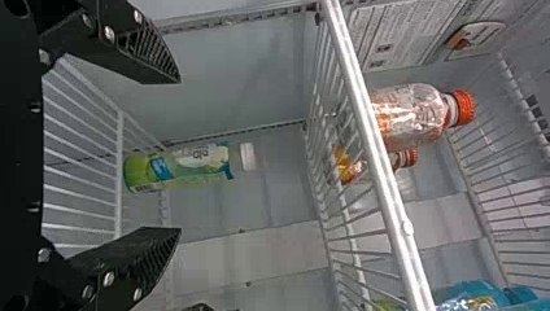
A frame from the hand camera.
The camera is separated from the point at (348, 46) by 9.0 inches.
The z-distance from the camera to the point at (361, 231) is 19.8 inches.
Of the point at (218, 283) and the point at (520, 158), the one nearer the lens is the point at (520, 158).
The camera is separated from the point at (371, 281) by 19.4 inches.
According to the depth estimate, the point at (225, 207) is 21.4 inches from the camera.
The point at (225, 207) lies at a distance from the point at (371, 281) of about 11.7 inches.
